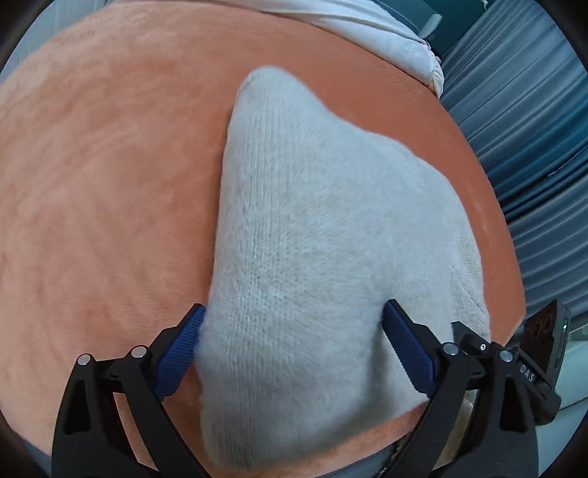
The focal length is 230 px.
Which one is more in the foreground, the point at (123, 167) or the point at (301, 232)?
the point at (301, 232)

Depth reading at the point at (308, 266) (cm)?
around 10.6 centimeters

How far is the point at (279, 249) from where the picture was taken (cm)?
around 10.7 centimeters

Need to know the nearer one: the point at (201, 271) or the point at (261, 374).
the point at (261, 374)

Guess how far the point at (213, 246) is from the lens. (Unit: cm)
around 14.8 centimeters

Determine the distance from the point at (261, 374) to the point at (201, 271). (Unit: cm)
around 7.9 centimeters

